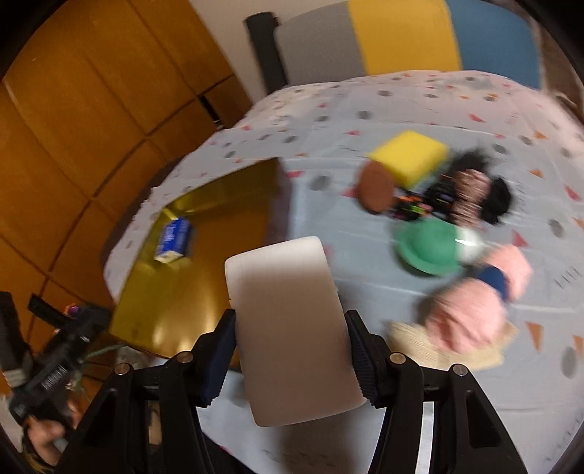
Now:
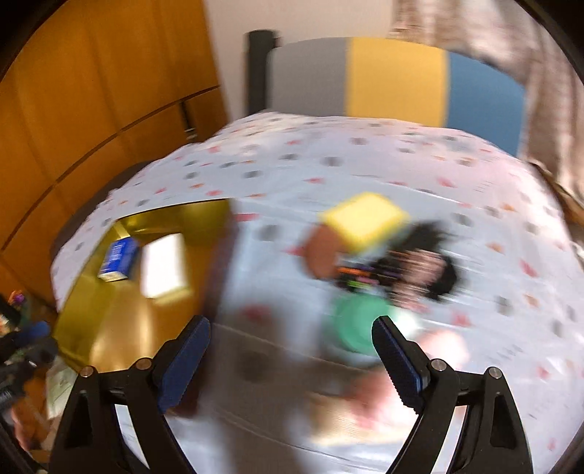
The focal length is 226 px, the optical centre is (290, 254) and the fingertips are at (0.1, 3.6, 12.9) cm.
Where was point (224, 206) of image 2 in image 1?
[272, 165]
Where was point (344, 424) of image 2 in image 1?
[427, 351]
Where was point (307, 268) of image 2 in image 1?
[363, 207]
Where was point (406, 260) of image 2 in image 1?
[460, 179]
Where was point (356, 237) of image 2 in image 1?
[406, 169]
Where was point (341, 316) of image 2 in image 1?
[408, 240]
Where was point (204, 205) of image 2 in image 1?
[252, 169]
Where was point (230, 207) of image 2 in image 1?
[279, 165]
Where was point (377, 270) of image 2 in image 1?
[433, 195]
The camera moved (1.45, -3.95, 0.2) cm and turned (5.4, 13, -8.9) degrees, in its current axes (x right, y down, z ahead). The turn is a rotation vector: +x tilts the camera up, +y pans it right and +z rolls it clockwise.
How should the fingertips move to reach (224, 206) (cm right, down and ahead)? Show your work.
Same point in image 1: (272, 165)
Lens distortion: too large to triangulate
Estimated depth ≈ 30.6 cm
Right of the camera ≈ -9.4 cm
Down from the camera ≈ -6.8 cm
From the fingertips = (right, down, depth) - fingertips = (-9.4, -6.8, 30.6) - (0.1, 3.6, 12.9) = (-9.5, -10.4, 17.7) cm
Between the fingers? no
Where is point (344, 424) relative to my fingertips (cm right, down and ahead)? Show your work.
Same point in image 1: (427, 351)
Lens distortion: too large to triangulate
Estimated depth ≈ 13.9 cm
Right of the camera ≈ 4.4 cm
Down from the camera ≈ 13.7 cm
From the fingertips = (right, down, depth) - fingertips = (4.4, 13.7, 13.9) - (0.1, 3.6, 12.9) = (4.3, 10.1, 1.0) cm
Between the fingers? no
